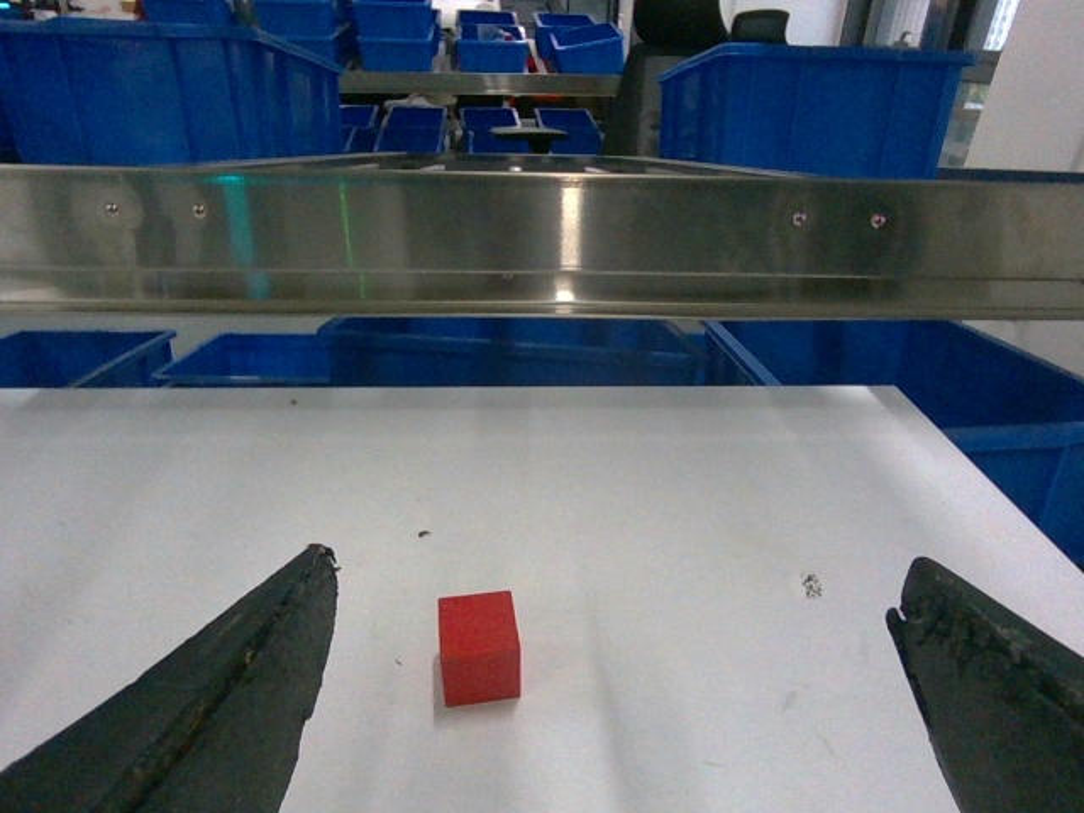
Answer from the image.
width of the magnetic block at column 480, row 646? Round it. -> 3 cm.
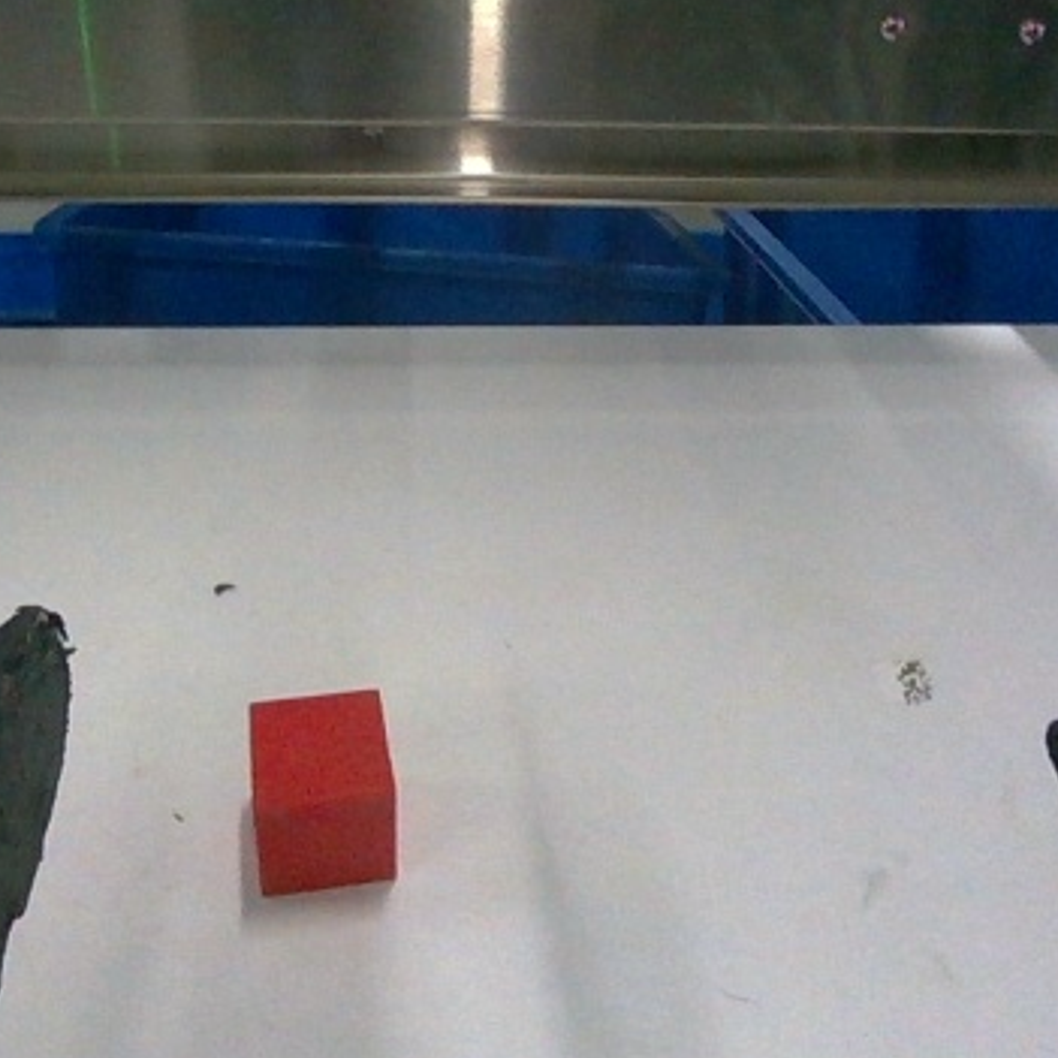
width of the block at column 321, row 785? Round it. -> 3 cm.
